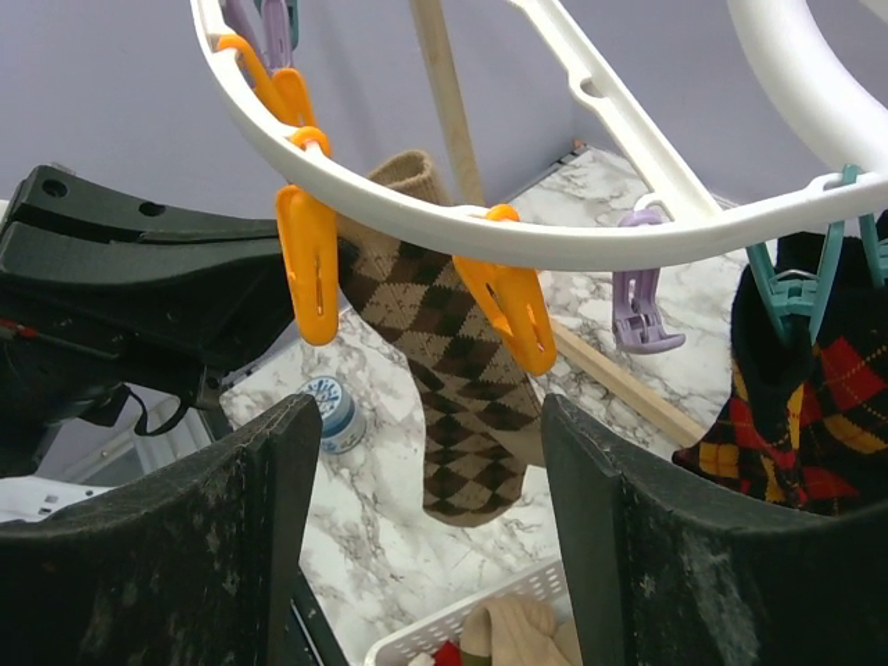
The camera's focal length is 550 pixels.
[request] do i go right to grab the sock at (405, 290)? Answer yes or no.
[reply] no
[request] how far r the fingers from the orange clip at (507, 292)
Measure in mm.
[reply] 56
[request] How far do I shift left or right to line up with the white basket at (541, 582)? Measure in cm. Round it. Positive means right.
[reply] 8
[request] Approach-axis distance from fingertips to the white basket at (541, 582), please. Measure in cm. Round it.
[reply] 5
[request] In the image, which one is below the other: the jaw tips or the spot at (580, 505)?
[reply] the spot at (580, 505)
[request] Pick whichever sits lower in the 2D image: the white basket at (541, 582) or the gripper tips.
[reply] the white basket at (541, 582)
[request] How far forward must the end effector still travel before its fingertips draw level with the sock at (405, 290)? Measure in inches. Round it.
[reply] 3
